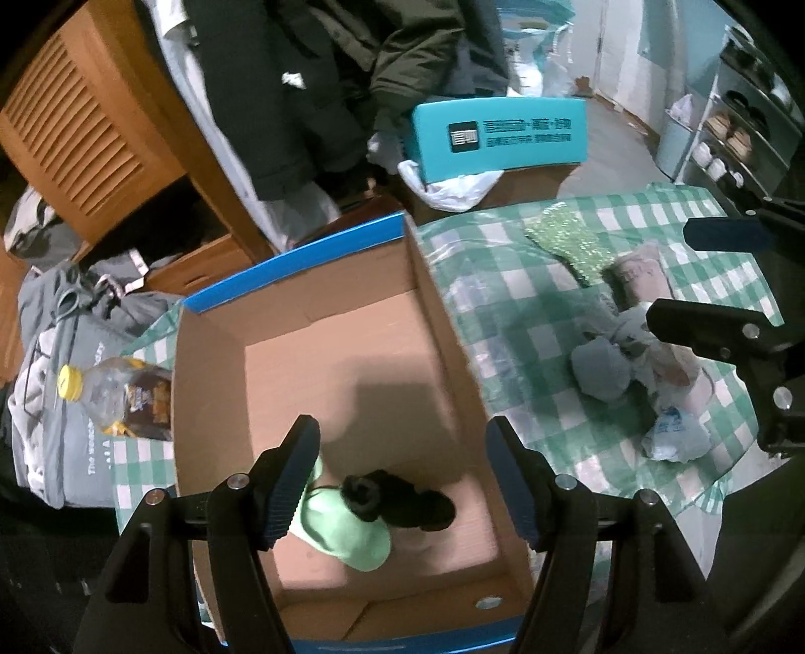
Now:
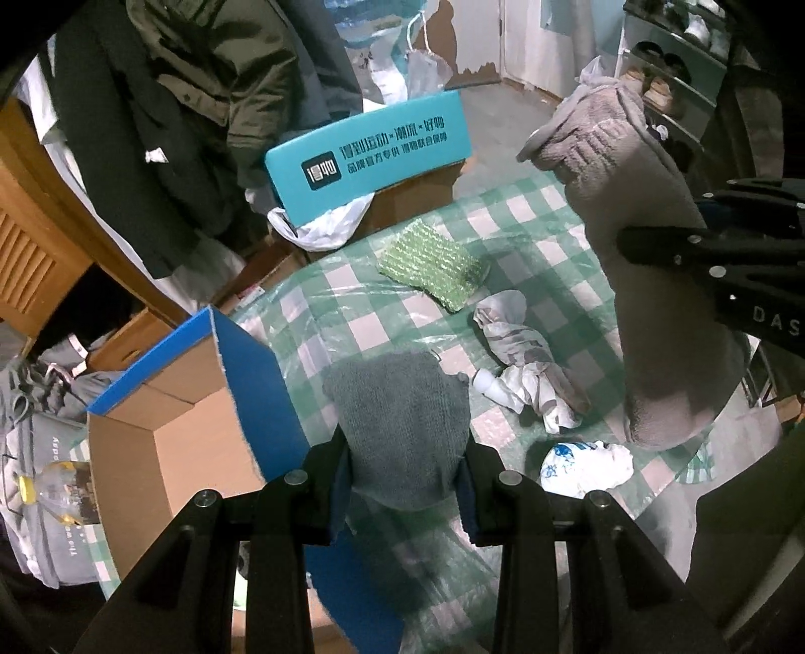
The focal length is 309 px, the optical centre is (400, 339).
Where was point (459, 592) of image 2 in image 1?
hidden
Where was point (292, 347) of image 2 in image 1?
[445, 281]
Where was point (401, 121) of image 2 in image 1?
[538, 114]
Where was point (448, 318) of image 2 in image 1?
[581, 289]
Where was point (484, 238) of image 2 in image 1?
[609, 232]
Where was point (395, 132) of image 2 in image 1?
[531, 122]
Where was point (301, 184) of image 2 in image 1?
[443, 144]
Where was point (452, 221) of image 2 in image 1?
[586, 211]
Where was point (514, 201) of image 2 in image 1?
[632, 209]
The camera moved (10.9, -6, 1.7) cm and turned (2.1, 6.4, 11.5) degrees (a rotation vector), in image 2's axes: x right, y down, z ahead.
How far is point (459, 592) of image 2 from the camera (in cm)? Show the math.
Match in image 1: hidden, so can't triangulate
Estimated depth ~ 18.9 cm
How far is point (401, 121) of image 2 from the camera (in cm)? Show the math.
Match in image 1: (538, 114)
Lens distortion: too large to triangulate
Estimated depth ~ 40.2 cm
